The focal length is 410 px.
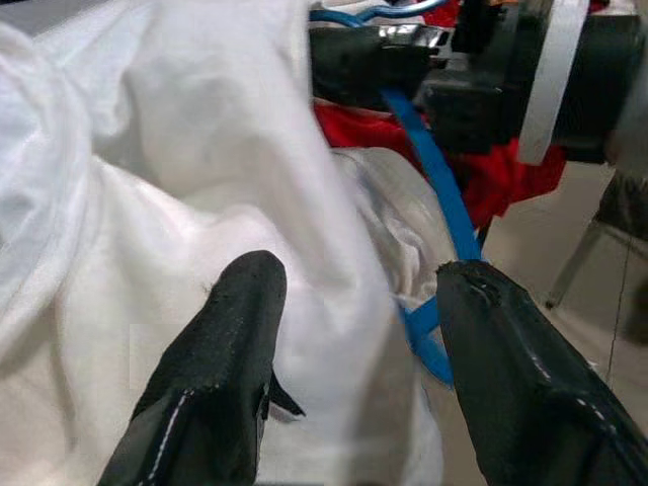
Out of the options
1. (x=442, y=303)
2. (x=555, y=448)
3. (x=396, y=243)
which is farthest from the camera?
(x=396, y=243)

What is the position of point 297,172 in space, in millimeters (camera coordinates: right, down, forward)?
(-9, -23, 121)

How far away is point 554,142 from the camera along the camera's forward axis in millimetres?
145

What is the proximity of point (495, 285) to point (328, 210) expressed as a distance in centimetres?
5.3

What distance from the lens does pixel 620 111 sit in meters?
0.130

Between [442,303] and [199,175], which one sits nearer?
[442,303]

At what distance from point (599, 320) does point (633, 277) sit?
14.9 cm

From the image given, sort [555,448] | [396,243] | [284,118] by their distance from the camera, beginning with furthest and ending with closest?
1. [396,243]
2. [284,118]
3. [555,448]

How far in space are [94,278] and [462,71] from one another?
0.136m

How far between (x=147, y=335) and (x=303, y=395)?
43 millimetres

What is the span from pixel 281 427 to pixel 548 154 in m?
0.139

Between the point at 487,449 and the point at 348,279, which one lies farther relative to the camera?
the point at 348,279

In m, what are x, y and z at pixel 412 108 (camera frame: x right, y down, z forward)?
(0.035, -0.058, 0.165)

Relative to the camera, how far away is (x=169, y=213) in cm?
12.6

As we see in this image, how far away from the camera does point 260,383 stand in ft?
0.238

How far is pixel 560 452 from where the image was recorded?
6.0cm

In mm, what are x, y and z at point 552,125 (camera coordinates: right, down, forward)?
(76, -43, 135)

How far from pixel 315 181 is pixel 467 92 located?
0.066m

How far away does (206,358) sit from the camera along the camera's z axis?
0.208 feet

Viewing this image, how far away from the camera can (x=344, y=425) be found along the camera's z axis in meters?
0.099

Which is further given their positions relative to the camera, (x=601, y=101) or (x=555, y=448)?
(x=601, y=101)

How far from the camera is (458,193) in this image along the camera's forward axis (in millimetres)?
145

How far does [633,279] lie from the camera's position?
3.146 feet
